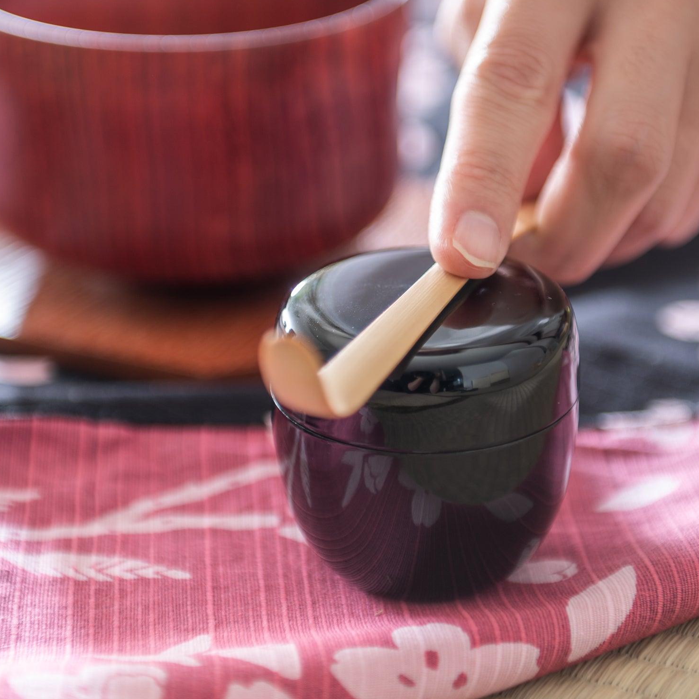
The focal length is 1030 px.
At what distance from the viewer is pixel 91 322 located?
0.49 meters

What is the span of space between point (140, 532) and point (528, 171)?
0.19 meters

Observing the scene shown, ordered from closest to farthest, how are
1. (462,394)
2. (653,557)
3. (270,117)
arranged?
(462,394)
(653,557)
(270,117)

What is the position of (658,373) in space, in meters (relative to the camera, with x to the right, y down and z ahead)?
(0.13, 0.01, 0.44)

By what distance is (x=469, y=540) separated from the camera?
1.01ft

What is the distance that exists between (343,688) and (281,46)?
0.83 ft

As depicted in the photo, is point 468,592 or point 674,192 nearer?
point 468,592

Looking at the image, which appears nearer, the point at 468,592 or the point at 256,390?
the point at 468,592

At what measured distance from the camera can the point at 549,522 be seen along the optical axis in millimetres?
326

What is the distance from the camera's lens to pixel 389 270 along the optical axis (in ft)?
1.07

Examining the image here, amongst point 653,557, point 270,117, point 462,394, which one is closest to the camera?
point 462,394

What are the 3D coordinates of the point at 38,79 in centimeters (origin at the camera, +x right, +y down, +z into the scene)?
(-13, -11, 43)

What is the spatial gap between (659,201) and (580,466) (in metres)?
0.13

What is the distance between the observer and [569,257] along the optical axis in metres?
0.42

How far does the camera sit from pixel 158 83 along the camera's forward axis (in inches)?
16.4

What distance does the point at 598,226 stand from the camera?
413 millimetres

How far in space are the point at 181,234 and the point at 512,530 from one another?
21cm

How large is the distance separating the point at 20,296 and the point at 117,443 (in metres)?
0.13

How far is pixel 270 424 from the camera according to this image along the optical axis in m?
0.42

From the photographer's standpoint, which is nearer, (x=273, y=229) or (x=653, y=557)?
(x=653, y=557)

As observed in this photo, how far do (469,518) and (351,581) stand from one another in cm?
5

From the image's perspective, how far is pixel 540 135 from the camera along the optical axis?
14.7 inches

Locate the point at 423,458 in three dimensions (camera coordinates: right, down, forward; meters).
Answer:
(0.02, 0.03, 0.29)
